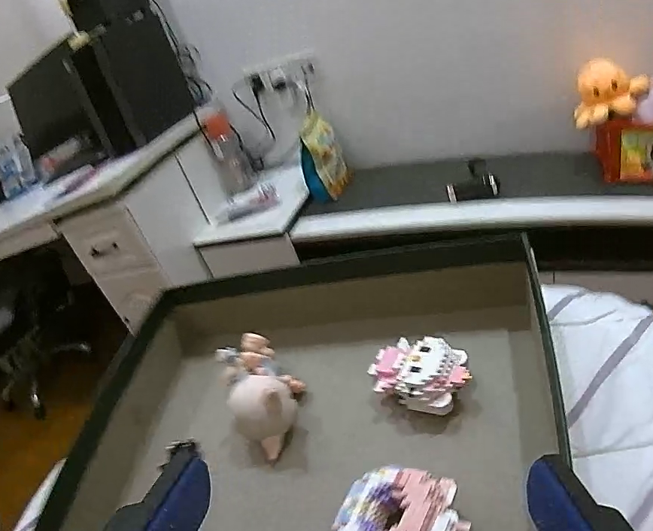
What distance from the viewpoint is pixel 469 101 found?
1186 millimetres

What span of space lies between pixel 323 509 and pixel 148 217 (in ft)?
3.50

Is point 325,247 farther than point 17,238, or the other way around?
point 17,238

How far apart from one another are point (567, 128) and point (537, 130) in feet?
0.28

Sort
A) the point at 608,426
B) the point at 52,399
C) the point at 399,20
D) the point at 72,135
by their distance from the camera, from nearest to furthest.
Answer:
the point at 608,426 → the point at 399,20 → the point at 72,135 → the point at 52,399

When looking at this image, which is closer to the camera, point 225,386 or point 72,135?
point 225,386

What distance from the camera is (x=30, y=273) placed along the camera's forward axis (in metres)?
1.68

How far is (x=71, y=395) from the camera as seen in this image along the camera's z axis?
65.13 inches

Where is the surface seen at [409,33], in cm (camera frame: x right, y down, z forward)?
(20.7, -63.6, 113.1)

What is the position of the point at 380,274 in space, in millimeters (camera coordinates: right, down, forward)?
(36, 6, 310)

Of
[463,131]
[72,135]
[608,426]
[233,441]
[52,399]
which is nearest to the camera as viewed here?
[608,426]

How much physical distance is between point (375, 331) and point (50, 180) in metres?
1.75

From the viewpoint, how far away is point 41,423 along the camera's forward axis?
1575 millimetres

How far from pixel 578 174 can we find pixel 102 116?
1.27 meters

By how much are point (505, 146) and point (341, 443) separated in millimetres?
1178

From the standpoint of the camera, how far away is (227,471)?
261mm

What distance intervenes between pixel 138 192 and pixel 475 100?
0.92 meters

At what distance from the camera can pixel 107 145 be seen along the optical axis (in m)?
1.22

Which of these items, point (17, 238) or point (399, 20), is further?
point (17, 238)

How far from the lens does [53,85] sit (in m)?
1.36

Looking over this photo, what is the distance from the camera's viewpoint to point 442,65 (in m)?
1.16

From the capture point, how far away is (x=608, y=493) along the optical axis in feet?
0.57

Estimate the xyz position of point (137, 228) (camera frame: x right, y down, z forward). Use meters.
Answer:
(-0.479, -0.106, 1.110)
